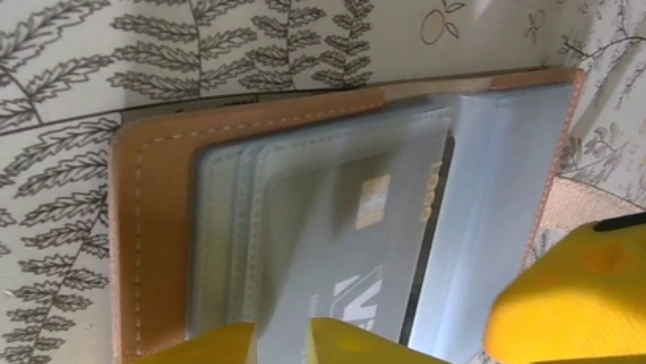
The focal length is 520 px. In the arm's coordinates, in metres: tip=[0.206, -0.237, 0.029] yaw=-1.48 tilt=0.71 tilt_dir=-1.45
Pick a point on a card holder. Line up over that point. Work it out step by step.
Card holder: at (157, 236)
Spot straight below the gripper: (265, 330)
Error right in the picture ≈ -0.017 m
Error up in the picture ≈ 0.027 m
Picture right, in the arm's axes = (cos(yaw), sin(yaw)) = (cos(-1.48), sin(-1.48)) = (0.091, -0.996)
Picture up, in the arm's axes = (-sin(yaw), cos(yaw)) = (0.996, 0.091)
Move = error right × picture right + error up × picture up = -0.017 × (0.091, -0.996) + 0.027 × (0.996, 0.091) = (0.025, 0.019) m
Goal = tip + move = (0.206, -0.237) + (0.025, 0.019) = (0.231, -0.218) m
Length of the move = √(0.025² + 0.019²) = 0.031 m
Lined up before the move (within 0.02 m)? 0.031 ≥ 0.02, so no
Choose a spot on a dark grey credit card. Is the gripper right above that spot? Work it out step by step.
Dark grey credit card: at (361, 263)
Spot straight below the gripper: (265, 330)
Error right in the picture ≈ 0.026 m
Error up in the picture ≈ 0.004 m
Picture right, in the arm's axes = (cos(yaw), sin(yaw)) = (cos(-1.48), sin(-1.48)) = (0.091, -0.996)
Picture up, in the arm's axes = (-sin(yaw), cos(yaw)) = (0.996, 0.091)
Move = error right × picture right + error up × picture up = 0.026 × (0.091, -0.996) + 0.004 × (0.996, 0.091) = (0.006, -0.026) m
Goal = tip + move = (0.206, -0.237) + (0.006, -0.026) = (0.212, -0.263) m
Length of the move = √(0.006² + (-0.026)²) = 0.027 m
Lined up (within 0.02 m)? 0.027 ≥ 0.02, so no
